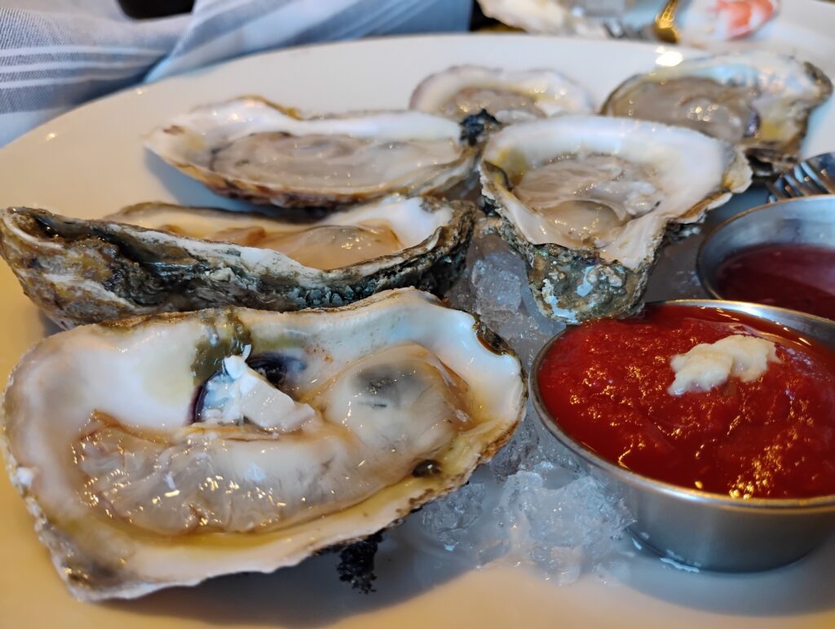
[request] Which of these two is the bigger thing: the white horseradish on sauce at pixel (722,363), the raw oyster at pixel (313,152)?
[reply] the raw oyster
[request] What is the true 3D distance from the raw oyster at pixel (313,152) to the white horseradish on sauce at pixel (722,363)? Use metres.
[reply] 0.138 m
[request] Where along the depth axis is the raw oyster at pixel (313,152), counting from the camera? Use metres.
[reply] 0.297 m
